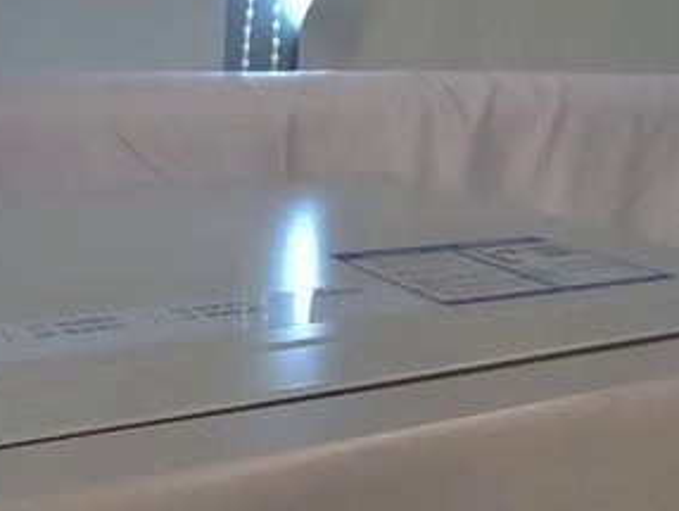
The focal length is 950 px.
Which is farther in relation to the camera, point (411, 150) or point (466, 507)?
point (411, 150)

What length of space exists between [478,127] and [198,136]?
0.623 feet

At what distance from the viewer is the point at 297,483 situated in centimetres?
17.8

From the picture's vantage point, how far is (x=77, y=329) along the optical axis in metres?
0.236

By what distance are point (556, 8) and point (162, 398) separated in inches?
30.87

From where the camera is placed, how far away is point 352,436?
185mm

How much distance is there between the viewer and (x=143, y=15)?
71.3 cm

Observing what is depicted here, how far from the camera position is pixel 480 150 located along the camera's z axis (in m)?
0.606

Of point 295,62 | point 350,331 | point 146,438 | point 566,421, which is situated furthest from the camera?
point 295,62

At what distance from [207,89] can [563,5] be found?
50.0 cm

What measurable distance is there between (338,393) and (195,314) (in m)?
0.066

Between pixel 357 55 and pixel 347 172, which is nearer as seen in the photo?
pixel 347 172

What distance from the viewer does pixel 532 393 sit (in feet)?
0.685

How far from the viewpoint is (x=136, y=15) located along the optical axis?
2.333 ft

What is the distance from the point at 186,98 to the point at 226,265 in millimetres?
214

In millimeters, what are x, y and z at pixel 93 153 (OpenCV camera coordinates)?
(-127, -53, 476)

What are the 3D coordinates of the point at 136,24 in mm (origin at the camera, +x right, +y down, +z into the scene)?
(-157, -178, 712)

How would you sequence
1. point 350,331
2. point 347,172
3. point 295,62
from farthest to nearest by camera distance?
point 295,62, point 347,172, point 350,331

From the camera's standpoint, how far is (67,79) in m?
0.475

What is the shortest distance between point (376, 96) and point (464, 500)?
1.285ft

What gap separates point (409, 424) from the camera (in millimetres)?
190

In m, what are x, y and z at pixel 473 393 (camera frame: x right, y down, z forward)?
(0.028, 0.029, 0.206)

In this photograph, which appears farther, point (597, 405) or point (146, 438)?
point (597, 405)
